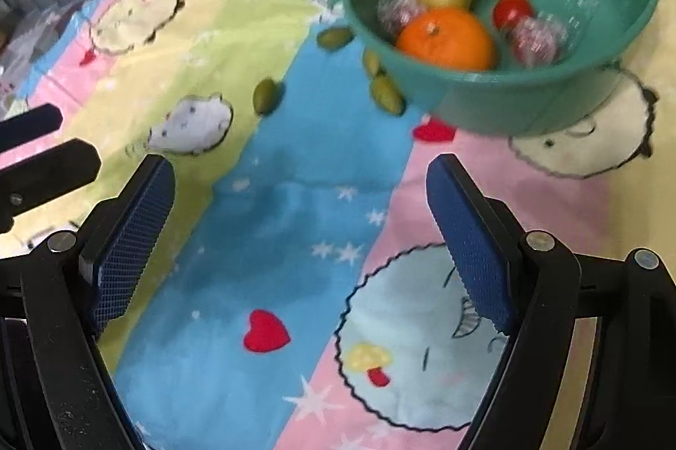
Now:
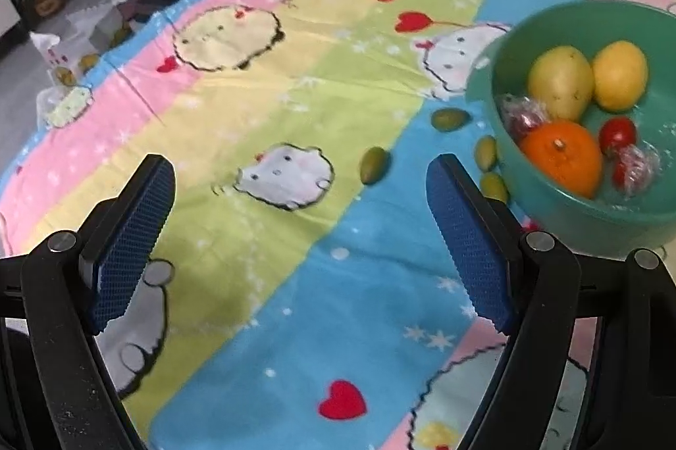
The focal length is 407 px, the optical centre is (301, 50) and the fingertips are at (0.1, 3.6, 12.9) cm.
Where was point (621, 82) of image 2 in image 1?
out of view
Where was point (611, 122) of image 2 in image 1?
[502, 2]
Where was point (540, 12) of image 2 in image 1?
out of view
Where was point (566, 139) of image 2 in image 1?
[439, 22]
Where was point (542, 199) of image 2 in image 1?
[432, 88]
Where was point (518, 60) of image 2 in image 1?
out of view
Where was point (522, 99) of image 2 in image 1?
out of view
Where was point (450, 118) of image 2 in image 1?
[334, 35]
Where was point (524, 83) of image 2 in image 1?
out of view
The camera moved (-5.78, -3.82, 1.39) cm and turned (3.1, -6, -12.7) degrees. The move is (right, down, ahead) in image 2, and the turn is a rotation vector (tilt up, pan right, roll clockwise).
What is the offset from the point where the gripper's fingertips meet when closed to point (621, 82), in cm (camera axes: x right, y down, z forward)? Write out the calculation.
Same point in image 1: out of view, so can't triangulate
Estimated depth ≈ 24.1 cm
Right of the camera ≈ 24.6 cm
Down from the camera ≈ 2.4 cm
From the fingertips = (right, down, depth) - fingertips = (24.6, 2.4, 24.1) - (0.1, 3.6, 12.9) = (24.5, -1.2, 11.2) cm
Would closing now pinch that exact spot? no
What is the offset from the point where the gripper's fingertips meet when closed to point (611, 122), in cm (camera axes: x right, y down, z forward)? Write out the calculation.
Same point in image 1: (502, 2)
Lens distortion: too large to triangulate
Estimated depth ≈ 23.4 cm
Right of the camera ≈ 23.0 cm
Down from the camera ≈ 5.3 cm
From the fingertips = (right, down, depth) - fingertips = (23.0, 5.3, 23.4) - (0.1, 3.6, 12.9) = (22.9, 1.7, 10.5) cm
Would closing now pinch that exact spot? no
